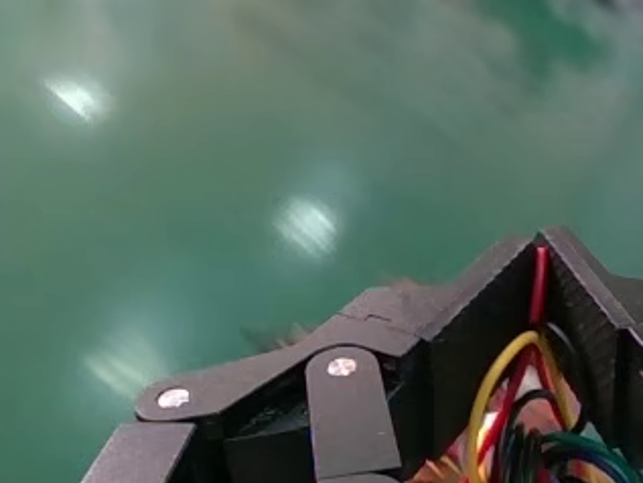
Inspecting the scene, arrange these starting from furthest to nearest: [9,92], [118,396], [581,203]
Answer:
[581,203] → [9,92] → [118,396]

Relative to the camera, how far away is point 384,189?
2.58 meters

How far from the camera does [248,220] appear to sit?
2234 millimetres

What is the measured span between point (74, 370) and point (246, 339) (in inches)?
13.71

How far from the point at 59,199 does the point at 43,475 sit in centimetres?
73.9

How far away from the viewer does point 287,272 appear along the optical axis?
2.13 m

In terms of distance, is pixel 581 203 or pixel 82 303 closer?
pixel 82 303

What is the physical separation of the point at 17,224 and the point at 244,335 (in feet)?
1.71

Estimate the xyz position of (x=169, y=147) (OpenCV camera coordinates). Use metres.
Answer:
(-0.378, -0.243, 2.387)

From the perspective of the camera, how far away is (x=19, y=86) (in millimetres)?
2388

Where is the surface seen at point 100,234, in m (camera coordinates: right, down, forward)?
(-0.464, -0.016, 2.032)

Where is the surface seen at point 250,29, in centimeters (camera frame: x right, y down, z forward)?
(-23.1, -73.1, 314.2)

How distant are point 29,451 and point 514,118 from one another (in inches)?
91.04

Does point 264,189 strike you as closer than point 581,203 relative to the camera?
Yes

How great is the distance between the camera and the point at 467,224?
8.490 feet

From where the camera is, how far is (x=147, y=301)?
190.4cm

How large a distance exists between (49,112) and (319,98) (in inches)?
34.43

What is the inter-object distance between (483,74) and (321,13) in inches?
27.60

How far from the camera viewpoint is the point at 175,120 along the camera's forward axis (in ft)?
8.18

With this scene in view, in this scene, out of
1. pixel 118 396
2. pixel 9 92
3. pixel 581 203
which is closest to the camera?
pixel 118 396

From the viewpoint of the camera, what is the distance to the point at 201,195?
7.400 ft

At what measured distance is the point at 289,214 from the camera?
91.06 inches

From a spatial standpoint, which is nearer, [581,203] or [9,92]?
[9,92]
